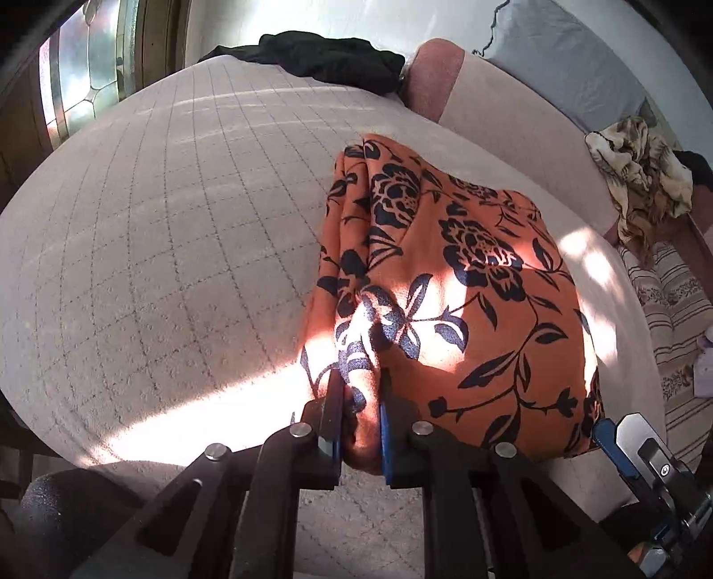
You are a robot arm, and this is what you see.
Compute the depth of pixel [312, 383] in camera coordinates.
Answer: 11.8 centimeters
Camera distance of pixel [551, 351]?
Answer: 13.6 centimeters
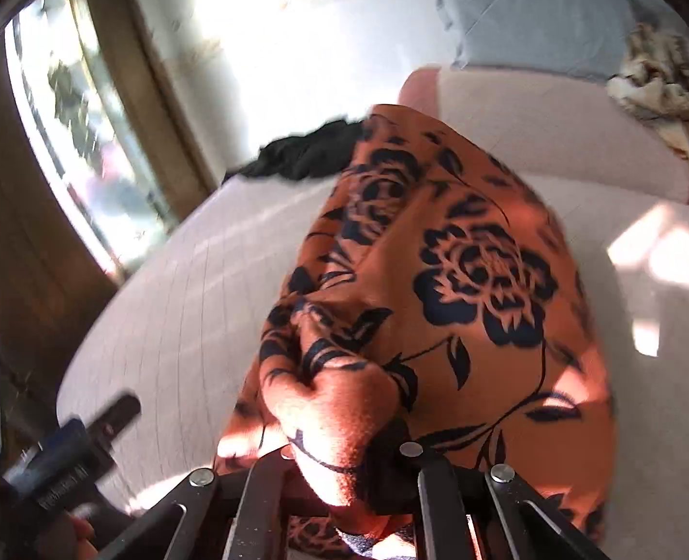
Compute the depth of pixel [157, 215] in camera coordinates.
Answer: 93.8 centimeters
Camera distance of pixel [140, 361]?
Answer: 33.3 centimeters
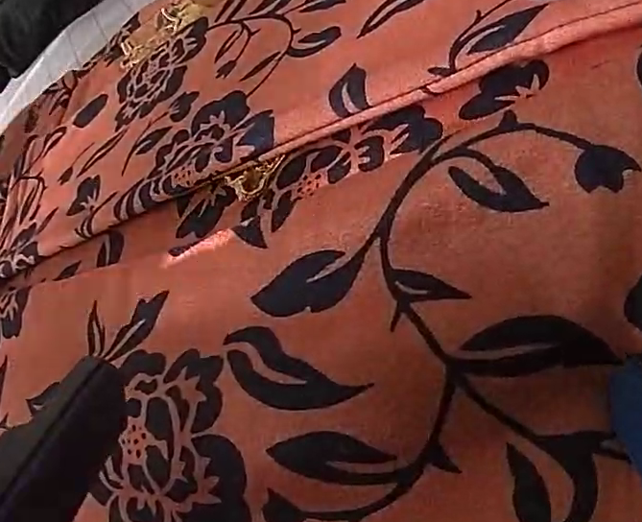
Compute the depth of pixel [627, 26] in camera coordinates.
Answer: 14.1 centimeters
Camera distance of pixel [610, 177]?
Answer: 11.4 centimeters
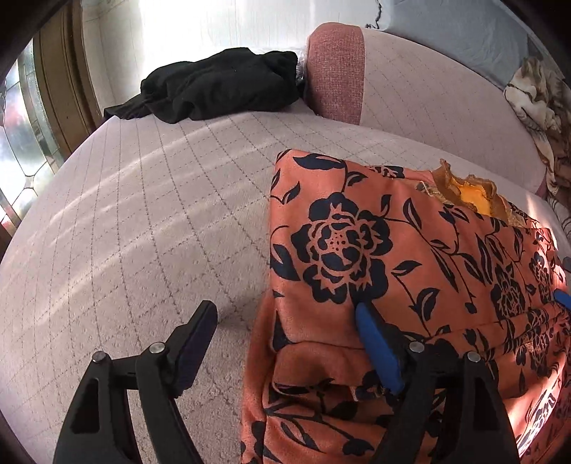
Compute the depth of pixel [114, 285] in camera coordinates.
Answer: 12.7 centimeters
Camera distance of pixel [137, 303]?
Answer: 12.1 centimeters
